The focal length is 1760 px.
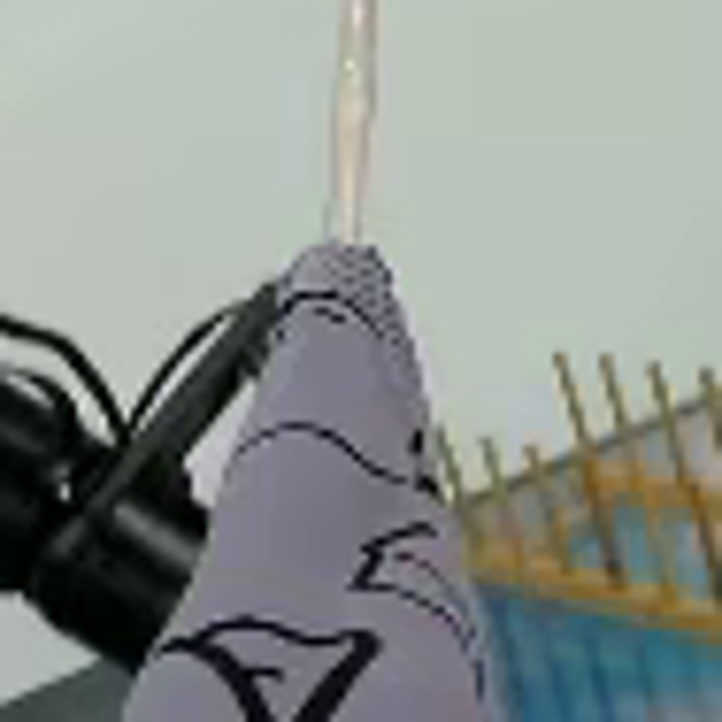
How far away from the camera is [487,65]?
46.10 inches

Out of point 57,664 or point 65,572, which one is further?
point 57,664

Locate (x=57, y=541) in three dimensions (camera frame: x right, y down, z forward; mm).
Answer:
(-105, 62, 601)

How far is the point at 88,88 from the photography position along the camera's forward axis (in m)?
1.07

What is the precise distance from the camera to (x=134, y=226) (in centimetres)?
110.4

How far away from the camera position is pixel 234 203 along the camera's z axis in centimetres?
112.1

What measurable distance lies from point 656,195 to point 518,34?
0.507ft

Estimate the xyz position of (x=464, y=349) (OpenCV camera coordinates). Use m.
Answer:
(0.071, -0.007, 1.219)

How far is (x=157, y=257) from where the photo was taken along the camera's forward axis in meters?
1.11

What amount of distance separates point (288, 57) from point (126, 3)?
0.344 feet

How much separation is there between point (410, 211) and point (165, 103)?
7.20 inches

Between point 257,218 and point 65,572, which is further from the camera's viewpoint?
point 257,218

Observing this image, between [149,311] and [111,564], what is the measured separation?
1.746 feet

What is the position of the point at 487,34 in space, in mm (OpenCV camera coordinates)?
(80, -206, 1166)

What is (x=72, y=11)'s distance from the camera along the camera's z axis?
1.06 metres

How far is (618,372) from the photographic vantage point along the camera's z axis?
4.140 ft

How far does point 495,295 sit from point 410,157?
116mm

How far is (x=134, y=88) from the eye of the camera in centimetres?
108.4

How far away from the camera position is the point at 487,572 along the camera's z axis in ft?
3.71

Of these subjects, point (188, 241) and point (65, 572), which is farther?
point (188, 241)

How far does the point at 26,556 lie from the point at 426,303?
619 millimetres
